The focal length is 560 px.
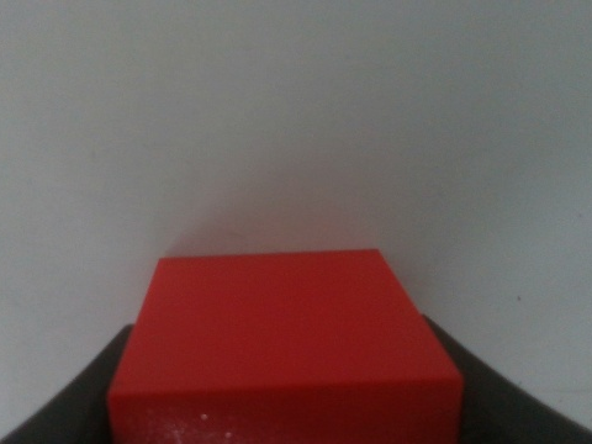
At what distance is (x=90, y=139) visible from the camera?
11.3 centimetres

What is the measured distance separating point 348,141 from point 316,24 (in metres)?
0.03

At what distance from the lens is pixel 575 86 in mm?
124

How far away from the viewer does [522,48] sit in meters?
0.12

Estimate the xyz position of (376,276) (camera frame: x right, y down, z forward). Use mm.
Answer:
(17, 12, 120)

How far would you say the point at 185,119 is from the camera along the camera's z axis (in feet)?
0.38

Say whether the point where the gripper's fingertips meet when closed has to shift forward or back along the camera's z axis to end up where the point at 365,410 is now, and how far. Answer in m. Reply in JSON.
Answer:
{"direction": "back", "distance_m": 0.033}

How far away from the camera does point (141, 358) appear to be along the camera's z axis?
0.292ft

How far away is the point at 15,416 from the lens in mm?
129

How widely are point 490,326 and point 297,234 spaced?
0.172ft

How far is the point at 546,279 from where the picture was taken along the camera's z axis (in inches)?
5.35

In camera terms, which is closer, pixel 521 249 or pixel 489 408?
pixel 489 408

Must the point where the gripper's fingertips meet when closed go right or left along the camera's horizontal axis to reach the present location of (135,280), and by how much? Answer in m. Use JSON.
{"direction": "left", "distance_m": 0.033}

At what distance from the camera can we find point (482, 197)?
128 millimetres

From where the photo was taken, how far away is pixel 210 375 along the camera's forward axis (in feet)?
0.28

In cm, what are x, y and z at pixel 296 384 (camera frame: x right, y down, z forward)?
(0.0, 2.4, 8.4)

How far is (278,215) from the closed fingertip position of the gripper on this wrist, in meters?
0.03

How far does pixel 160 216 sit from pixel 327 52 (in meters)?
0.05

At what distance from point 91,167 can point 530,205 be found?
97 millimetres

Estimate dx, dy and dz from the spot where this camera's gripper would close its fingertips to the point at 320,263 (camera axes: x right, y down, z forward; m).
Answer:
(0.008, -0.022, 0.004)

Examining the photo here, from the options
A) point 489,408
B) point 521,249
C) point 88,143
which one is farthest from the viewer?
point 521,249

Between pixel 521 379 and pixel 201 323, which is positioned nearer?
pixel 201 323

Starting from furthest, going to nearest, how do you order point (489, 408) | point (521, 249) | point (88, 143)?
point (521, 249) > point (88, 143) > point (489, 408)

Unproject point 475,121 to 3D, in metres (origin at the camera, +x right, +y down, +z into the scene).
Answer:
(0.038, -0.022, 0.123)

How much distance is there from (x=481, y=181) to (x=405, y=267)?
25mm

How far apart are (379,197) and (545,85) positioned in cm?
4.2
